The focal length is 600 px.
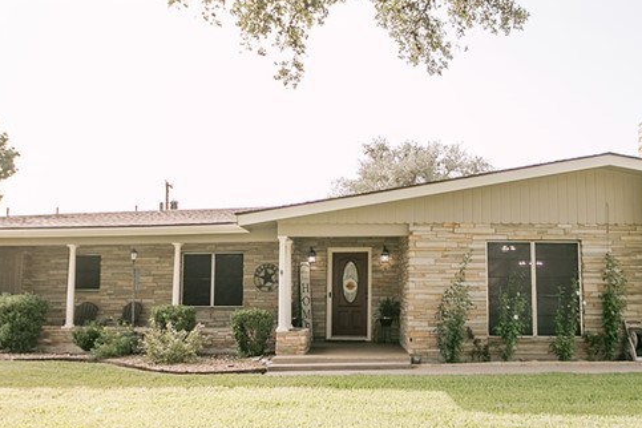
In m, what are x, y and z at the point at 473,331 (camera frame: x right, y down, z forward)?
(2.74, 2.07, 10.32)

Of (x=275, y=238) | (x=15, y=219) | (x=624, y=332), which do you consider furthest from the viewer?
(x=15, y=219)

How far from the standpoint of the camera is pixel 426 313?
1047 centimetres

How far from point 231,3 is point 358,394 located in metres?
5.65

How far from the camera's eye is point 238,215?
38.1 ft

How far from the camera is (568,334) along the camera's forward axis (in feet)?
33.2

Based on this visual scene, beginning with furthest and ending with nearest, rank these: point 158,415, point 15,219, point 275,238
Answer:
1. point 15,219
2. point 275,238
3. point 158,415

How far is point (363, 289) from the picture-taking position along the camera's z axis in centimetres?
1388

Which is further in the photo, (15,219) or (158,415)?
(15,219)

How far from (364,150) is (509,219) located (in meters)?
19.7

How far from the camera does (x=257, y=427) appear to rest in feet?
19.5

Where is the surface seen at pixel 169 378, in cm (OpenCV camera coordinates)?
(-224, 253, 963)

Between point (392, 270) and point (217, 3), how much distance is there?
7180mm

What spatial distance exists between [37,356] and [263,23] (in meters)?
7.91

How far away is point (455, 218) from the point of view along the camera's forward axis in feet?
34.9

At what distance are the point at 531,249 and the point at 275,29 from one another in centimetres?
578

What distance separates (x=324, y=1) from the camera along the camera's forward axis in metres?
8.78

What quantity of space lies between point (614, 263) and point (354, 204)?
4810 mm

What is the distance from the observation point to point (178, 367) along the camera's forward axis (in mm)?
10511

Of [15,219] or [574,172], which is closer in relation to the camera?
[574,172]

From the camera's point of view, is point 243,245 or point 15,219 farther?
point 15,219

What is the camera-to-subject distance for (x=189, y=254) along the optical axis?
13847 millimetres

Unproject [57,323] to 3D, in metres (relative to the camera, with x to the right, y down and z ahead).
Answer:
(-5.67, 2.44, 14.21)
